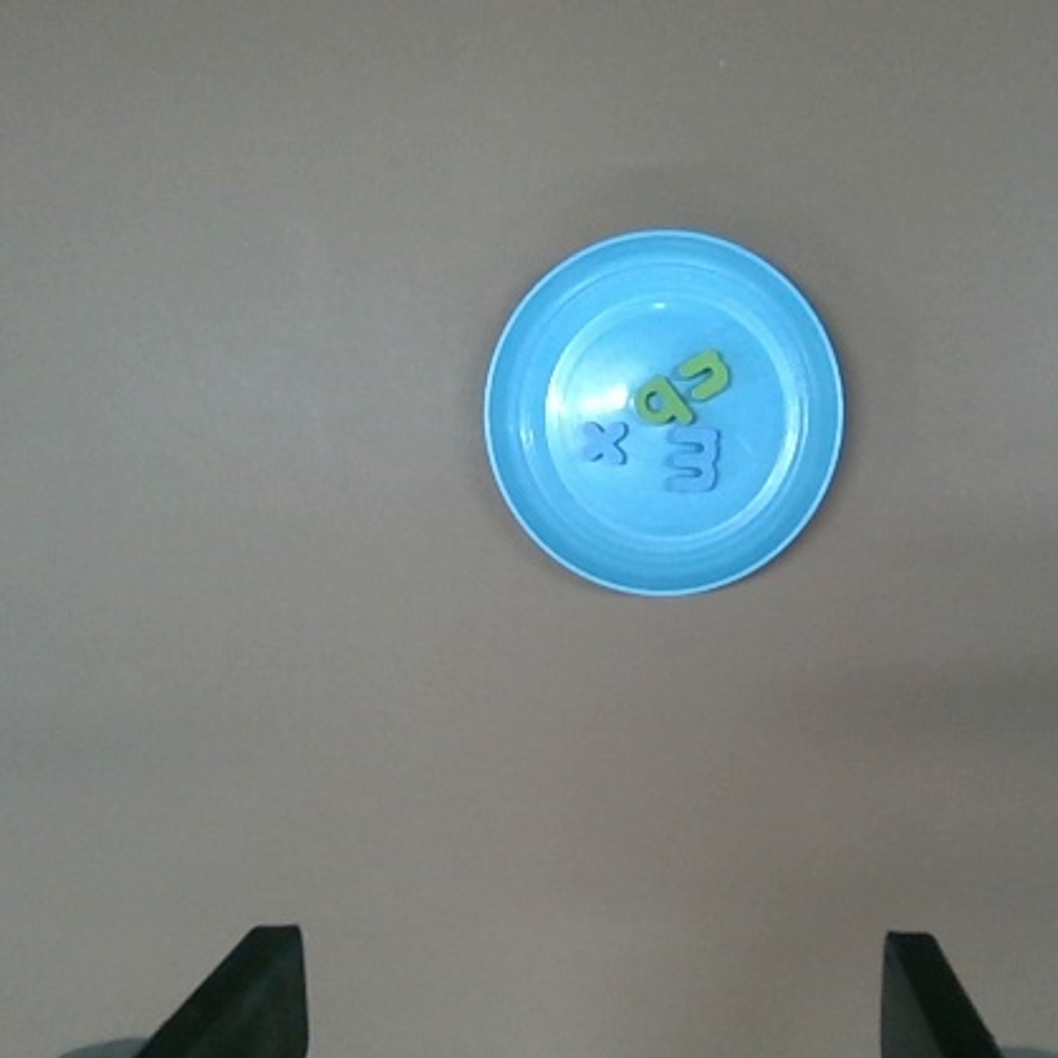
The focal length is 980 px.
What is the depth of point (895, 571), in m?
0.572
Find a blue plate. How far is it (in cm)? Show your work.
Pixel: (665, 390)
Endpoints: (664, 231), (664, 594)
Apparent span = 594 − 231 = 363 px
True span ≈ 19.9 cm
Distance from the camera = focal length × true span / apparent span = 980 × 19.9 / 363 = 53.7 cm
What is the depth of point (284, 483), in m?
0.581
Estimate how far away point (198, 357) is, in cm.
57.0
